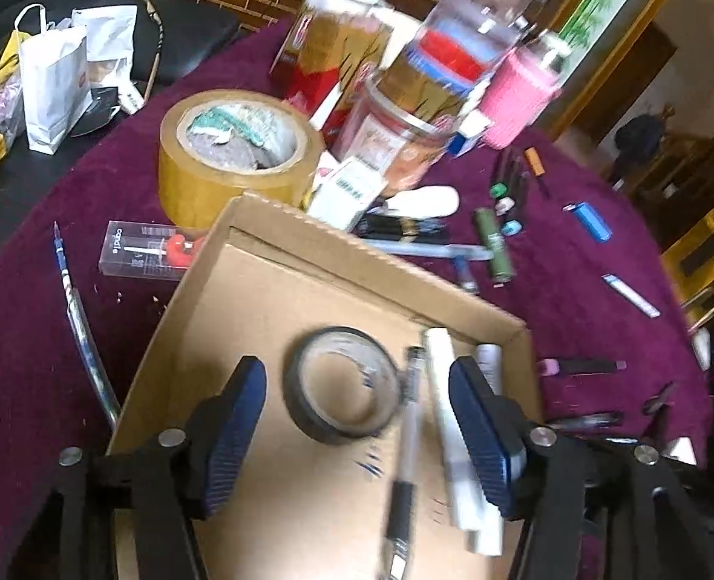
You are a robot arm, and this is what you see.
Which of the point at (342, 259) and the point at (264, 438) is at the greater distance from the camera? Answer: the point at (342, 259)
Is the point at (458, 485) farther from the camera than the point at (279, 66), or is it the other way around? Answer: the point at (279, 66)
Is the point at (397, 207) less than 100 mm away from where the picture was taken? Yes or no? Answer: no
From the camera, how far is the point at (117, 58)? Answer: about 635 mm
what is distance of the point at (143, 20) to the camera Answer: about 705 mm
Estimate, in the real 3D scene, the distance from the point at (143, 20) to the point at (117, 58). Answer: about 202 mm
